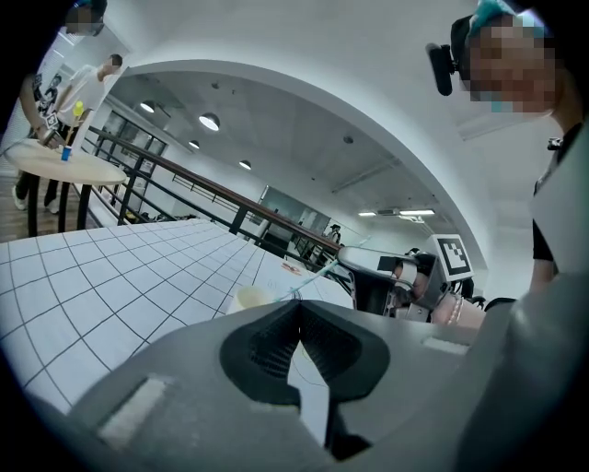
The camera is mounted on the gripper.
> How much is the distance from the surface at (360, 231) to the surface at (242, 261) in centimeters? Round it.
596 cm
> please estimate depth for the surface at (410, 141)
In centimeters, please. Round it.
100 cm
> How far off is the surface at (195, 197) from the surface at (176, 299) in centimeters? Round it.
758 cm
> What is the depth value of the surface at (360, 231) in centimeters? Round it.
569 cm
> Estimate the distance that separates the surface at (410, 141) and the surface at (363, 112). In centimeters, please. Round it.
59 cm
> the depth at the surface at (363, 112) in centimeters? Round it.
92 cm
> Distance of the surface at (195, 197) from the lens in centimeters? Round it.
585 cm
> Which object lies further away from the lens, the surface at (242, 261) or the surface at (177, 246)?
the surface at (242, 261)
